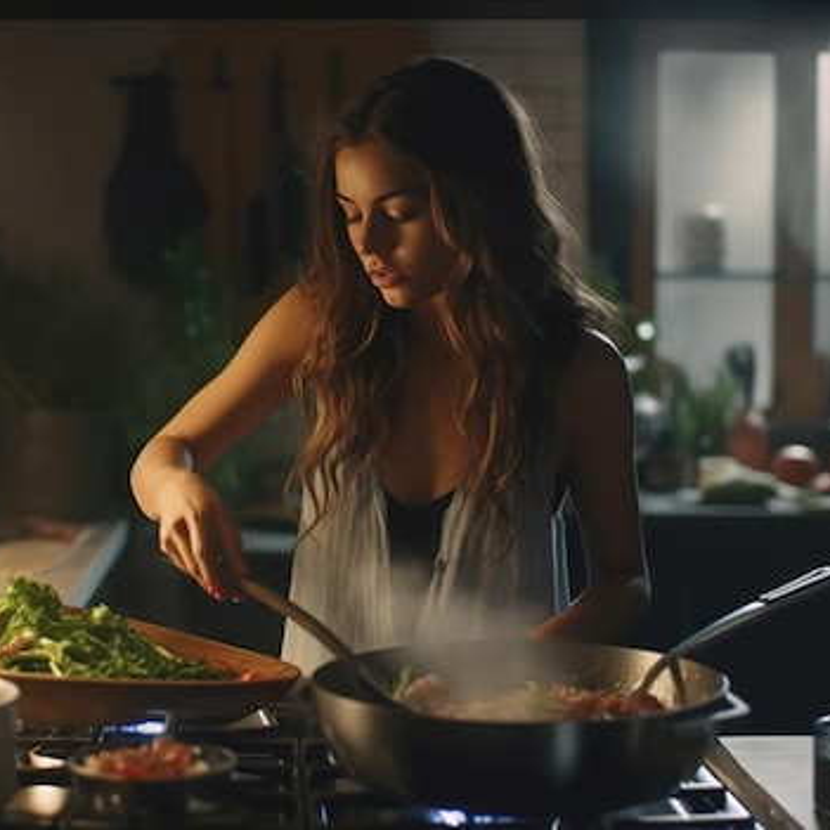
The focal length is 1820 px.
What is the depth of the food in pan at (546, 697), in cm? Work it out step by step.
Opposite edges: (395, 689), (664, 711)
Real size ≈ 21.9 cm
Apparent size = sqrt((664 - 395)^2 + (711 - 689)^2) = 270 px
Depth = focal length * real size / apparent size = 1820 * 21.9 / 270 = 147.6 cm
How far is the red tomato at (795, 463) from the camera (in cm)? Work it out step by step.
Opposite edges: (771, 467), (819, 467)
Real size ≈ 11.3 cm
Apparent size = 819 - 771 = 48 px
Depth = focal length * real size / apparent size = 1820 * 11.3 / 48 = 428.5 cm
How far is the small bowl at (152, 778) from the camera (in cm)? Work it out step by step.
Opposite edges: (71, 775), (235, 770)
Real size ≈ 11.9 cm
Apparent size = sqrt((235 - 71)^2 + (775 - 770)^2) = 164 px
Depth = focal length * real size / apparent size = 1820 * 11.9 / 164 = 132.1 cm
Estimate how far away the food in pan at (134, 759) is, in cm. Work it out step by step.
Opposite edges: (81, 767), (199, 755)
Real size ≈ 8.9 cm
Apparent size = sqrt((199 - 81)^2 + (767 - 755)^2) = 119 px
Depth = focal length * real size / apparent size = 1820 * 8.9 / 119 = 136.1 cm
